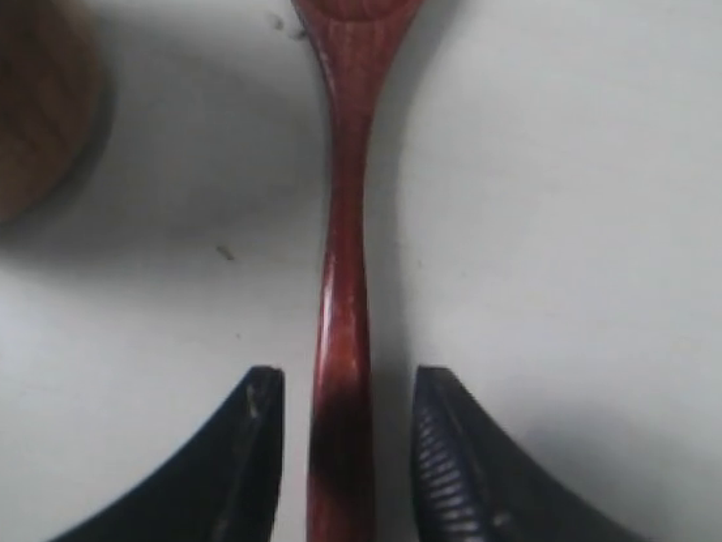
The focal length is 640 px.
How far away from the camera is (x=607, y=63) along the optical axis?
0.546 ft

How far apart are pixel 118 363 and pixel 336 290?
0.175 feet

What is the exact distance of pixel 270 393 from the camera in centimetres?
10.3

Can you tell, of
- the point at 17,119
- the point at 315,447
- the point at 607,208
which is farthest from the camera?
the point at 607,208

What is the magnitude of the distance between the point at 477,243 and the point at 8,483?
4.70 inches

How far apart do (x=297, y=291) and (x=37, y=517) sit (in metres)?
0.075

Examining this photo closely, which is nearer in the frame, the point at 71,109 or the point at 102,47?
the point at 71,109

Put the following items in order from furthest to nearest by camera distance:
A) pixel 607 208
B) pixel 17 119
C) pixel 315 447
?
pixel 607 208, pixel 315 447, pixel 17 119

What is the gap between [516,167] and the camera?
0.161m

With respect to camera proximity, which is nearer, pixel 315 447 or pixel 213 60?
pixel 315 447

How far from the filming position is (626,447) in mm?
151

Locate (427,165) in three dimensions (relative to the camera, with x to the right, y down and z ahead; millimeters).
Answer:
(17, -27, 160)

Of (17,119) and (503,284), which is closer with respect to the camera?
(17,119)

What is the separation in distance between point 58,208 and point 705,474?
163 millimetres

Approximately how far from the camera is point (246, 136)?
16.0cm

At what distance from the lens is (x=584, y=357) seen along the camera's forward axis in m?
0.154

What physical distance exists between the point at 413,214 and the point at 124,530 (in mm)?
106

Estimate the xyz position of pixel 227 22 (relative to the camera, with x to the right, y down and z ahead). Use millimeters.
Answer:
(-35, -64, 164)

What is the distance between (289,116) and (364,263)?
0.043 metres

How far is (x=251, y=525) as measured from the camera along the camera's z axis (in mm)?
88

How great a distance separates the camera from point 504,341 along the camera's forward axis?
154 mm

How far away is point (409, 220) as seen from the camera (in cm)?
15.8

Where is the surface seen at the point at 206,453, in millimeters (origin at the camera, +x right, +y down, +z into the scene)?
(-20, 24, 85)
